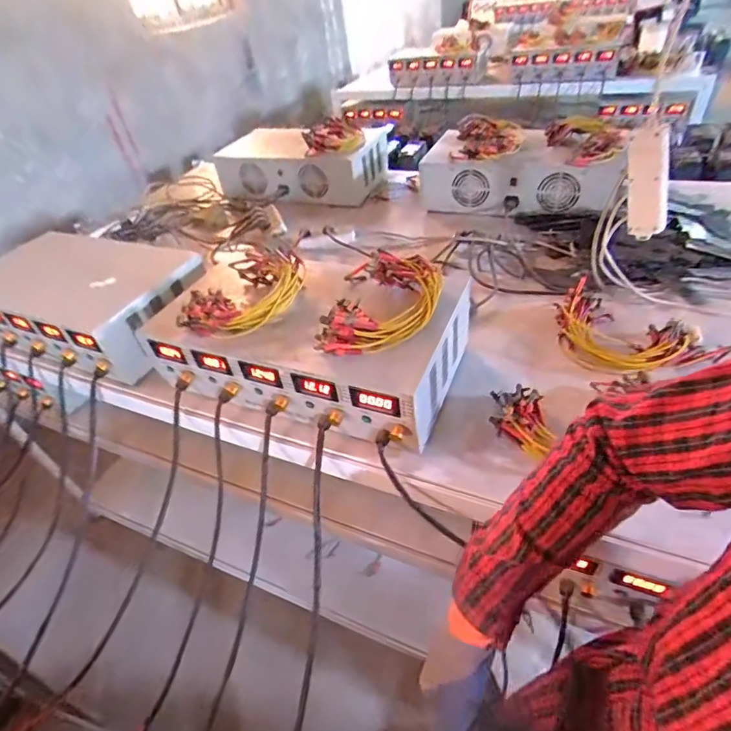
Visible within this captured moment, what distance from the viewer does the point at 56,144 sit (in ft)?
6.73

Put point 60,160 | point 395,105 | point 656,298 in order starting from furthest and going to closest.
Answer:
point 395,105
point 60,160
point 656,298

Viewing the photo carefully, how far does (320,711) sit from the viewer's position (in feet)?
4.05

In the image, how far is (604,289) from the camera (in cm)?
93.5

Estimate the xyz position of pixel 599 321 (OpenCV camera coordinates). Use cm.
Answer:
(45.0, -8.4, 87.4)

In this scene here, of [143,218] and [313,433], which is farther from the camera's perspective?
[143,218]

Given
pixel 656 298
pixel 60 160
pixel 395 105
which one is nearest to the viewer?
pixel 656 298

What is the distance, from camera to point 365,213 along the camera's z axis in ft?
4.75

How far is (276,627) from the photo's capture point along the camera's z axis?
1400mm

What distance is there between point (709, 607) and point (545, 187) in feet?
3.57

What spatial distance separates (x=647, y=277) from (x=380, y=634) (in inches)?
45.38

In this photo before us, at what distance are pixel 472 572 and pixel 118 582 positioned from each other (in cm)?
153.9

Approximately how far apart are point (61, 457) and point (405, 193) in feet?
4.78

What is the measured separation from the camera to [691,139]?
6.089ft

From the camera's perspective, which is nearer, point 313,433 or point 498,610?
point 498,610

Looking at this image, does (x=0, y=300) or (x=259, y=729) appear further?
(x=259, y=729)

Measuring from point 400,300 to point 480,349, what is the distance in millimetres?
196

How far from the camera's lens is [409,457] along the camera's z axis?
69.5 cm

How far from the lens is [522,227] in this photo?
1.25 metres

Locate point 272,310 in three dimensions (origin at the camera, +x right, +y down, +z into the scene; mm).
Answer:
(-151, -90, 738)

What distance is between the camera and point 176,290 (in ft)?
3.13

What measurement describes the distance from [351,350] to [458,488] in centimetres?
25.1

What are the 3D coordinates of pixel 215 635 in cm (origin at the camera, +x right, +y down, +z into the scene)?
(-47.2, 84.8, 142.5)
